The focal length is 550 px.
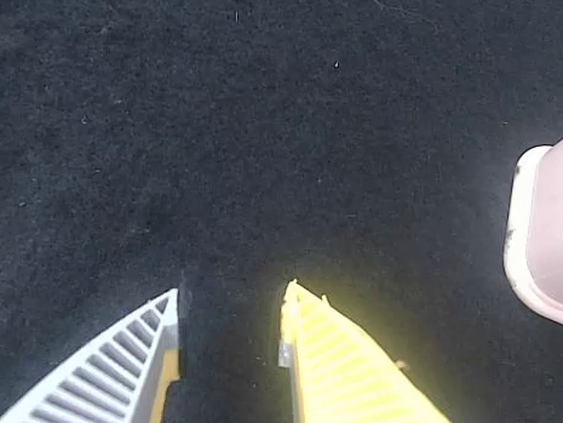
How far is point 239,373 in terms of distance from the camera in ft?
0.517

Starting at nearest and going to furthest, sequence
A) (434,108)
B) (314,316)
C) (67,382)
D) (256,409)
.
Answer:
(67,382) → (314,316) → (256,409) → (434,108)

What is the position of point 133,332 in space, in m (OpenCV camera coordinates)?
(-0.031, 0.025, 0.114)

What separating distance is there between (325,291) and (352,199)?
3.5 centimetres

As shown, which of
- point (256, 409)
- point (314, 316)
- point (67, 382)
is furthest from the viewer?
point (256, 409)

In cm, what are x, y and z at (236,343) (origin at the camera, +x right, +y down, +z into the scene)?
(-1.3, 3.9, 16.1)

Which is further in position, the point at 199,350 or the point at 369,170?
the point at 369,170

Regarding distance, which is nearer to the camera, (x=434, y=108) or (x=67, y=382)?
(x=67, y=382)

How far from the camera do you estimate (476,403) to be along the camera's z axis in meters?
0.174

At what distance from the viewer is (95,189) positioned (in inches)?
6.50

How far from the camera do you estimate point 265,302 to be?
0.550ft

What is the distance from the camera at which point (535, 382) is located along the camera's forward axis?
0.183 metres

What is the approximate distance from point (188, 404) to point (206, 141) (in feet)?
0.274

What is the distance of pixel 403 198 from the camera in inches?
7.74

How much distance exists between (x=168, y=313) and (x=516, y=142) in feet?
0.528

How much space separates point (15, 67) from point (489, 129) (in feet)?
0.566

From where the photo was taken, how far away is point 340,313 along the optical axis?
17.4 cm

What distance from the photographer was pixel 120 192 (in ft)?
0.549

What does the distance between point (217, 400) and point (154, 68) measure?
11.1 centimetres

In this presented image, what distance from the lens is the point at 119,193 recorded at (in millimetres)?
167

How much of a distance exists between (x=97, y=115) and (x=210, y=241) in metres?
0.055

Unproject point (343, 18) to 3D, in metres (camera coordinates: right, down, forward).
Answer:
(0.024, -0.076, 0.222)

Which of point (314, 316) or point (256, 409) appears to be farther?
point (256, 409)
